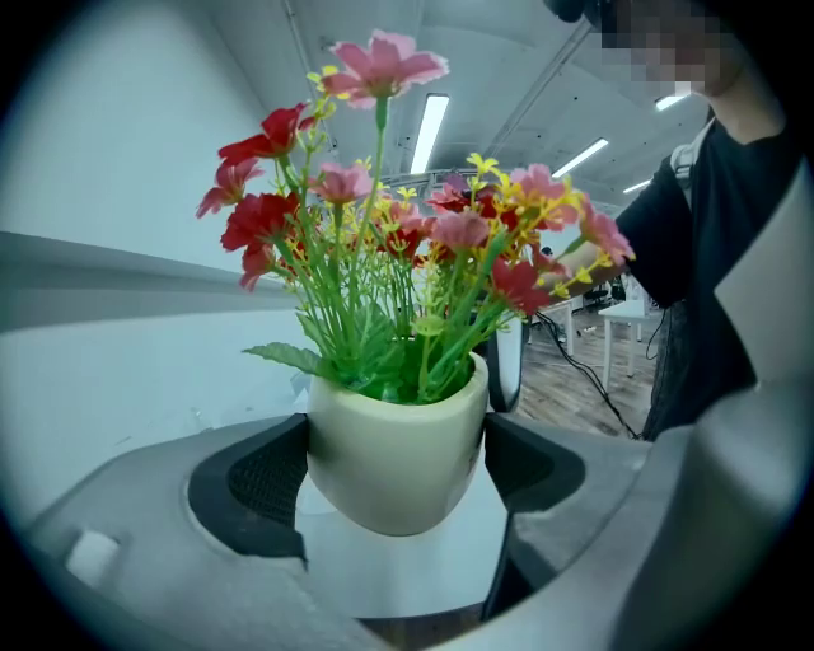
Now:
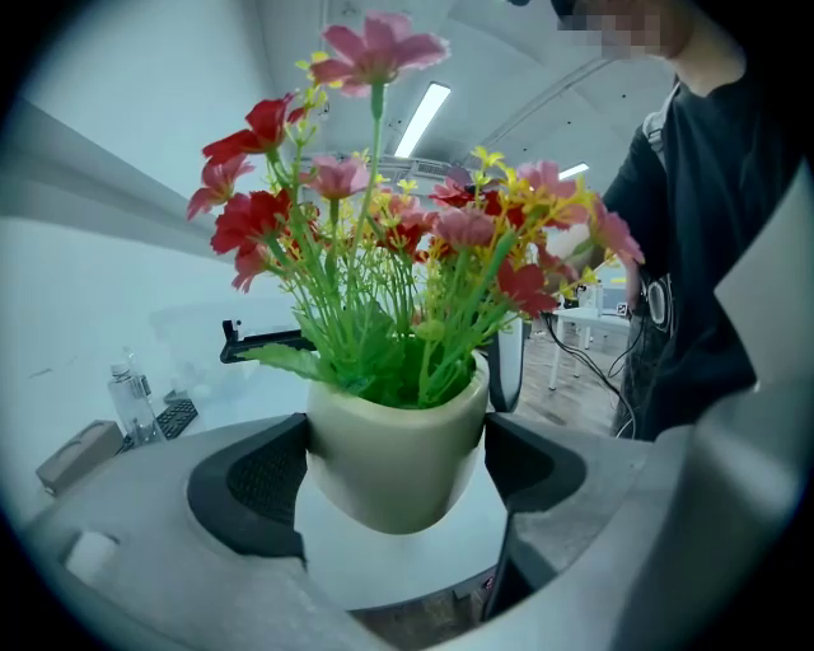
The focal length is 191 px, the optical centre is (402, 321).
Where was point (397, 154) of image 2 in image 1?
[413, 171]
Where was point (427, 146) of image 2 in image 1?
[441, 155]
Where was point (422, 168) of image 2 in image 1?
[440, 178]
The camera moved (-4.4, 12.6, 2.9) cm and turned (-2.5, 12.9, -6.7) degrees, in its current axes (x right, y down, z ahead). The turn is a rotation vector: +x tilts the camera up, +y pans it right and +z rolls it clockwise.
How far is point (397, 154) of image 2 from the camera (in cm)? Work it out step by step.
Match in image 1: (413, 171)
Lens distortion: too large to triangulate
Depth ≈ 206.5 cm
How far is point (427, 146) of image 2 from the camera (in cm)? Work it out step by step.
Match in image 1: (441, 155)
Lens distortion: too large to triangulate
Depth ≈ 258.9 cm
